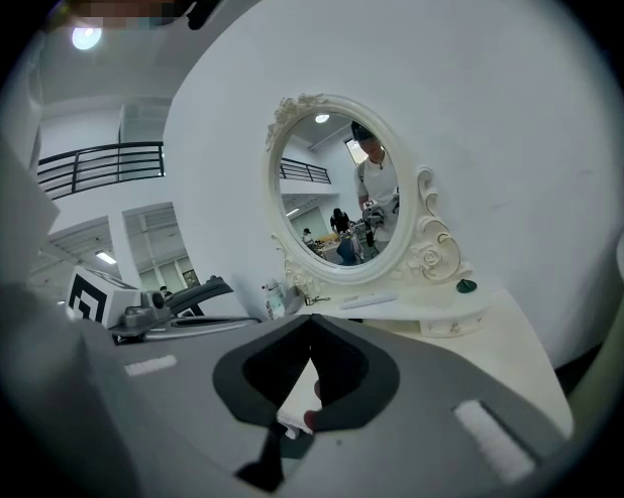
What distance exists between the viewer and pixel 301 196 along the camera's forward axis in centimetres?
58.2

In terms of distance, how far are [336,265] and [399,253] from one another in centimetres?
24.8

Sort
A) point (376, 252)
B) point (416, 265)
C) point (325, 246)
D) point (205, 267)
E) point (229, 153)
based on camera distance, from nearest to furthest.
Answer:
1. point (416, 265)
2. point (376, 252)
3. point (325, 246)
4. point (229, 153)
5. point (205, 267)

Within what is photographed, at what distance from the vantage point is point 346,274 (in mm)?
524

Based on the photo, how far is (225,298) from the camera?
800mm

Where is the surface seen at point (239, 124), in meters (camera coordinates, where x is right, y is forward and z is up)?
(-0.358, 0.579, 0.613)

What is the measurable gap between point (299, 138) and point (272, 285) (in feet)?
2.10

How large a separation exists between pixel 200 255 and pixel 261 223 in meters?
1.25

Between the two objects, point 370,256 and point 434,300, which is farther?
point 370,256

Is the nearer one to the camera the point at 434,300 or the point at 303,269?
the point at 434,300

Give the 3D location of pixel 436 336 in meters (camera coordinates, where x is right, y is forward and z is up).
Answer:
(0.320, 0.301, -0.229)

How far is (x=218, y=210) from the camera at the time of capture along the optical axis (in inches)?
35.88

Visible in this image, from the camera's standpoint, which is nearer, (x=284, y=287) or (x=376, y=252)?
(x=376, y=252)

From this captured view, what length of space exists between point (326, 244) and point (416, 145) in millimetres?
439

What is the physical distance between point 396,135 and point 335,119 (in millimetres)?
210

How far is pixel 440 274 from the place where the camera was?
13.98 inches

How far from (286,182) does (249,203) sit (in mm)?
228

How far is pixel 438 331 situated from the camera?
295mm

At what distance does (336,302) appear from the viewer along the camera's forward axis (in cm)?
54.0

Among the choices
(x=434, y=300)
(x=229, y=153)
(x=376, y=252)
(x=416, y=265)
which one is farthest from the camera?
(x=229, y=153)

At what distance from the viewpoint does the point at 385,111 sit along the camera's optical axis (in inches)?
11.75

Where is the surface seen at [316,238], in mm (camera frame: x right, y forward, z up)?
(18, 612, 43)

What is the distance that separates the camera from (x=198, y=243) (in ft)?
4.51
